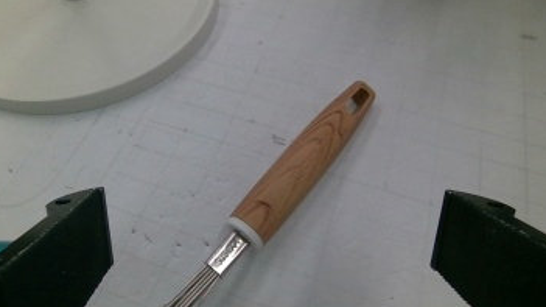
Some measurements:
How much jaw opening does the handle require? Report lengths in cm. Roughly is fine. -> 2 cm wide.
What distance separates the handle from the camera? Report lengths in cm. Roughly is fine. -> The handle sits about 16 cm away.
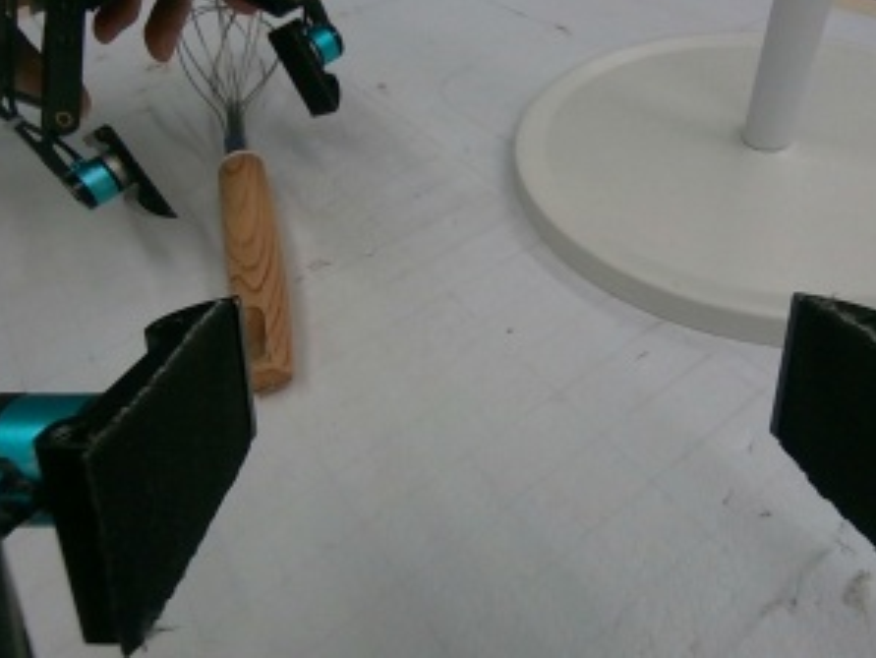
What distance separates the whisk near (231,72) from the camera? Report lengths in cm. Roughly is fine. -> The whisk near (231,72) sits about 39 cm away.
